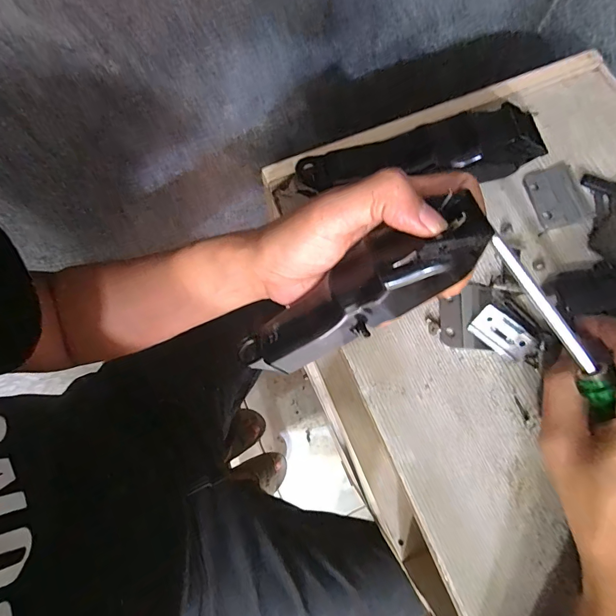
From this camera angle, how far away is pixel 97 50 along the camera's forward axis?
0.962 feet

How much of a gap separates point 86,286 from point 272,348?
8.29 inches

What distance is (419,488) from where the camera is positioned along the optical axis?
24.1cm

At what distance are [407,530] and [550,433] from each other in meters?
0.34

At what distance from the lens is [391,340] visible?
265mm

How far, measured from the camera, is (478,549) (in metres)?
0.23

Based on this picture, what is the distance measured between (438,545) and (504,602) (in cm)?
4.6

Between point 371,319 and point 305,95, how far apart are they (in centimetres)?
31.5

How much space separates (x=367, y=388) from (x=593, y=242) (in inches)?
7.57

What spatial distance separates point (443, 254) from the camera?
0.609ft

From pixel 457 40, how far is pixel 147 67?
344 mm

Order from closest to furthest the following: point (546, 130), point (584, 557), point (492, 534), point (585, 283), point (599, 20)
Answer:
point (584, 557)
point (492, 534)
point (585, 283)
point (546, 130)
point (599, 20)

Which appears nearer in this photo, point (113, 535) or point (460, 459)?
point (460, 459)

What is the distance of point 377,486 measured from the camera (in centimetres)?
48.5

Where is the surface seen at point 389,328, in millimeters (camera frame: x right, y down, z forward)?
(56, 14, 266)

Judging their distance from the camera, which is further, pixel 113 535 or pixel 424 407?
pixel 113 535

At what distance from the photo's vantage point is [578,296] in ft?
0.86

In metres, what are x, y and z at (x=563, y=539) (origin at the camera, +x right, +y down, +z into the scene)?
(0.155, 0.140, 0.232)

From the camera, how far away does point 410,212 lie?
0.18 m

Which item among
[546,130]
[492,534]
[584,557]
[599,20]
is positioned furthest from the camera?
[599,20]

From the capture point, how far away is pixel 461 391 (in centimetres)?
25.7

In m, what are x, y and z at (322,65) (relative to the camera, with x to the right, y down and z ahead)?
(0.015, -0.249, 0.393)
